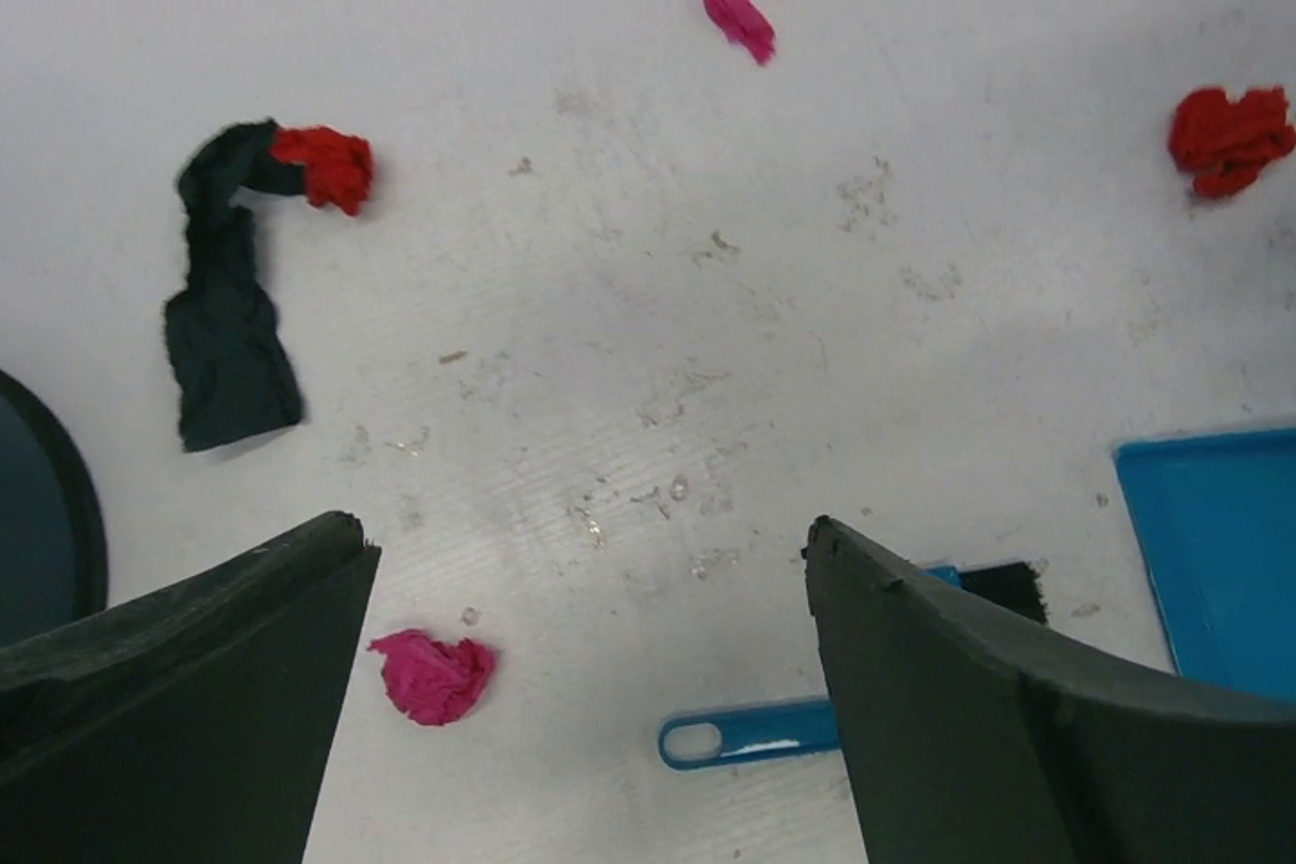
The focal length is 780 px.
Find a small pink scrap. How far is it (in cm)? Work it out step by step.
Location: (436, 674)
Edge pixels: (382, 670), (482, 689)
Apparent size = sqrt((482 - 382)^2 + (689 - 670)^2) = 102 px
Actual size: about 4.1 cm
Depth = focal length * actual size / apparent size = 780 * 4.1 / 102 = 31.4 cm
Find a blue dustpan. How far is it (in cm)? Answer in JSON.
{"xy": [1251, 504], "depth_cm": 30.6}
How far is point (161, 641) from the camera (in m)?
0.083
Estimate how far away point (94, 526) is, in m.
0.330
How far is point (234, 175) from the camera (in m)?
0.331
